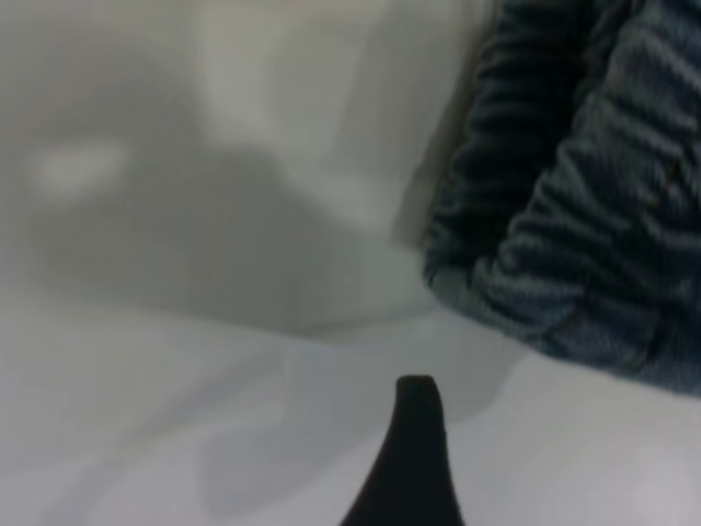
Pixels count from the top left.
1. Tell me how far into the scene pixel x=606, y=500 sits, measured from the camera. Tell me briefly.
Pixel x=606, y=500 is at a depth of 18.7 cm.
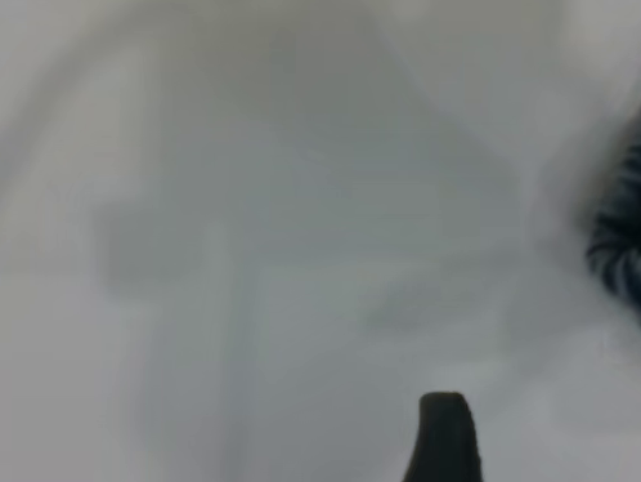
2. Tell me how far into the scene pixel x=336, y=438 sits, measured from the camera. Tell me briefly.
Pixel x=336, y=438 is at a depth of 15.7 cm.
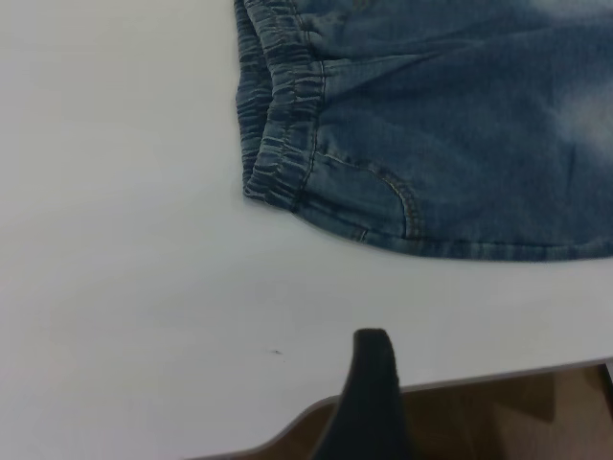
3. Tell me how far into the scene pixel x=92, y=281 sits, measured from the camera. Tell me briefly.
Pixel x=92, y=281 is at a depth of 45.2 cm.
